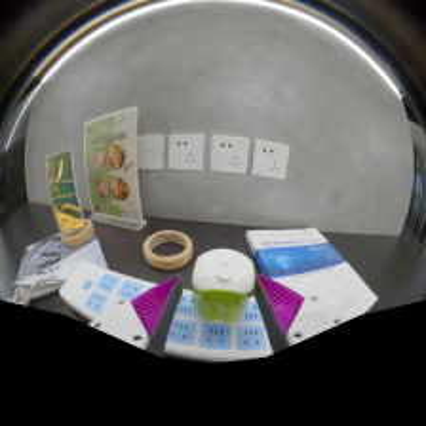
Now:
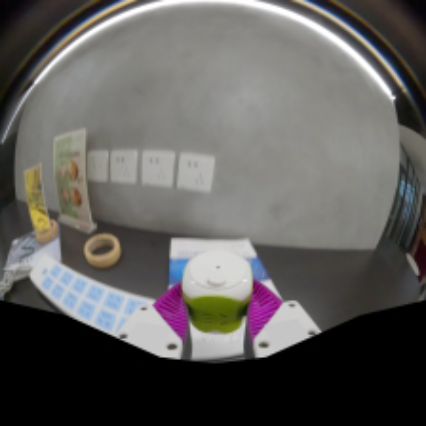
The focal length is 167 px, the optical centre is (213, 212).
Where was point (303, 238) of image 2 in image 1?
[354, 225]
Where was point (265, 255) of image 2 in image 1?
[330, 242]
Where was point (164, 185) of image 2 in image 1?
[237, 171]
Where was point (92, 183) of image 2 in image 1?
[142, 171]
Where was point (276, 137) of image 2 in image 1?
[336, 129]
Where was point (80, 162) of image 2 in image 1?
[129, 146]
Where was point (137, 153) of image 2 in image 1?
[205, 136]
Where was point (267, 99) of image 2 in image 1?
[325, 94]
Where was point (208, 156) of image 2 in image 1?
[282, 143]
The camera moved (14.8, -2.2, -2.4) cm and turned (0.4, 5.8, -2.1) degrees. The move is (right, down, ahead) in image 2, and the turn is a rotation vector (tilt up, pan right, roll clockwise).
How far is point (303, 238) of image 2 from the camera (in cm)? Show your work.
Match in image 1: (354, 225)
Lens distortion: too large to triangulate
Depth by eye ~ 48.4 cm
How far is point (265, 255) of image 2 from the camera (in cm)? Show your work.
Match in image 1: (330, 242)
Lens distortion: too large to triangulate
Depth by eye ~ 44.0 cm
